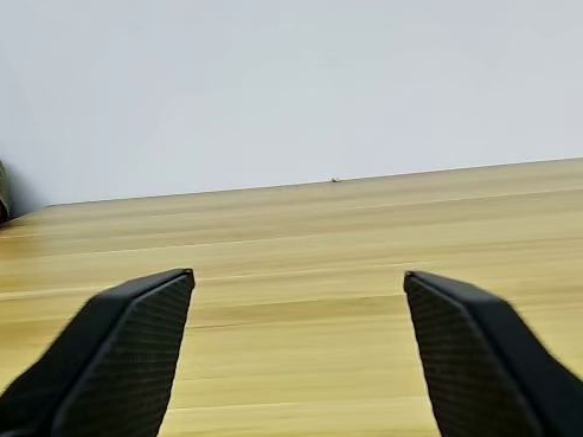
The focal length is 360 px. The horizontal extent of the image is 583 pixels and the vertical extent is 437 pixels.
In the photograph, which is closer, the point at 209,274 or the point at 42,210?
the point at 209,274

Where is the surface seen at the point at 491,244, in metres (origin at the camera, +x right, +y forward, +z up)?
(0.234, 0.425, -0.031)

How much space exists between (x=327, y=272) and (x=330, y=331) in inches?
4.10

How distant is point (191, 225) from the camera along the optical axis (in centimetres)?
57.3

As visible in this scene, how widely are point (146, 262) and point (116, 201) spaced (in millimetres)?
377

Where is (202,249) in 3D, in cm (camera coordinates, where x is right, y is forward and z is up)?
(-12.0, 47.6, -4.2)

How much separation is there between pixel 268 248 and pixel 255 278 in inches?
3.38

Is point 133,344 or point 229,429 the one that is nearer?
point 133,344

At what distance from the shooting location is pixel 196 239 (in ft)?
1.68

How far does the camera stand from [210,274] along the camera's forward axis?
0.40 metres

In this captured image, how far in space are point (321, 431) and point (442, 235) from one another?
1.088ft

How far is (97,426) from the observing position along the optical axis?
54 millimetres

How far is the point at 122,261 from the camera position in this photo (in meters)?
0.46

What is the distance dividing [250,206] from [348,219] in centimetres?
19.8

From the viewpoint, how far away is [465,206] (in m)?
0.55

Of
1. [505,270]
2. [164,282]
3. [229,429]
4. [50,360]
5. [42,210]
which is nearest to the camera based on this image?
[50,360]

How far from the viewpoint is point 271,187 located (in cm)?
76.5

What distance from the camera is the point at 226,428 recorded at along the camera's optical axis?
0.21 metres

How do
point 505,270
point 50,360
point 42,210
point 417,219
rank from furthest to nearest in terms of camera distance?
point 42,210 → point 417,219 → point 505,270 → point 50,360

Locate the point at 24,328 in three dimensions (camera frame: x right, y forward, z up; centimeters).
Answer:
(-25.2, 32.9, -10.4)

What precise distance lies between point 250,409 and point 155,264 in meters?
0.27

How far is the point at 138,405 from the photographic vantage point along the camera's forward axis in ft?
0.22

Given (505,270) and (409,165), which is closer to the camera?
(505,270)
